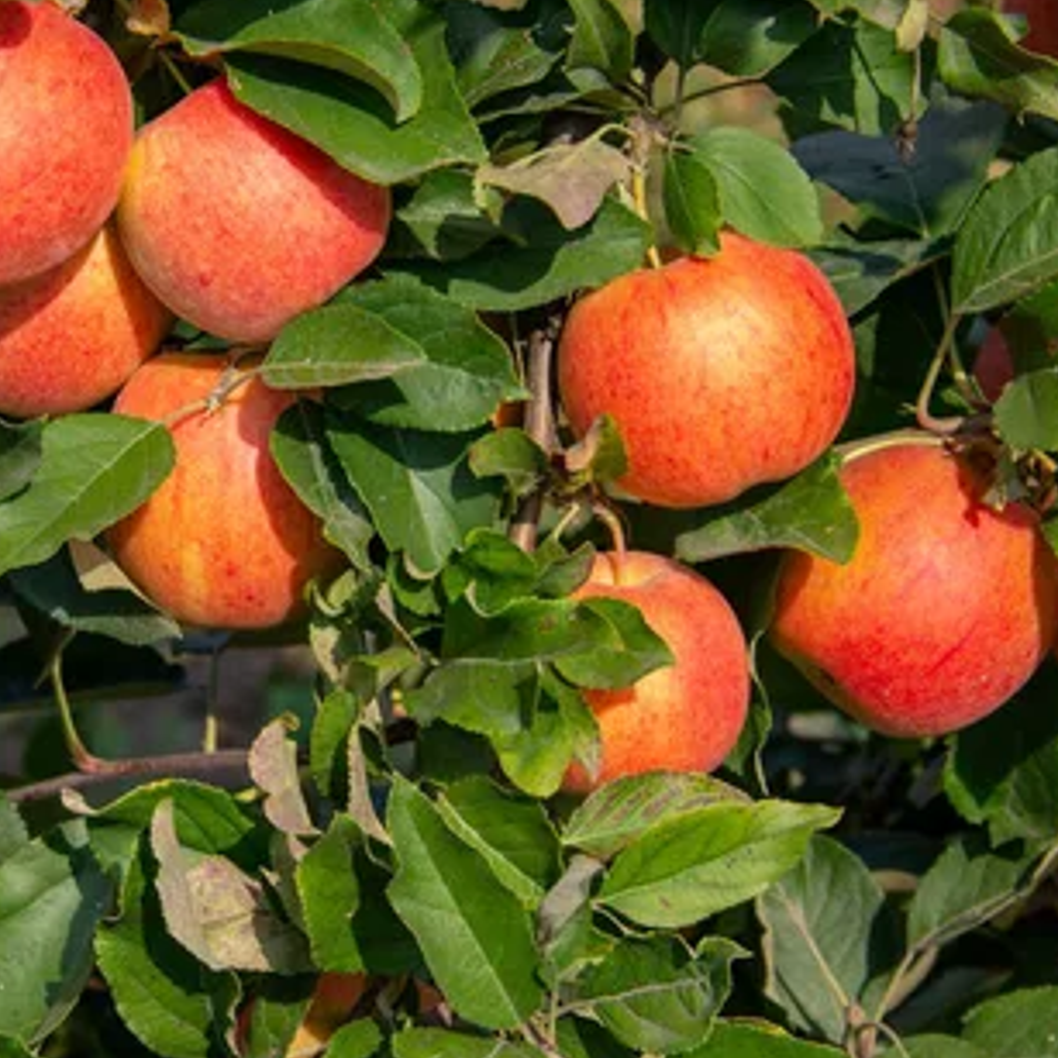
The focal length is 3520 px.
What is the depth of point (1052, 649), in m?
0.884
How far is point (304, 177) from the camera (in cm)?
81.6
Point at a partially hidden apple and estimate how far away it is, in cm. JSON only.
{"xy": [921, 597], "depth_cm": 84.0}
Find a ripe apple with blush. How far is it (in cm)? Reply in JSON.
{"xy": [711, 370], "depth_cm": 81.3}
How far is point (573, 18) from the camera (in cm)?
85.5
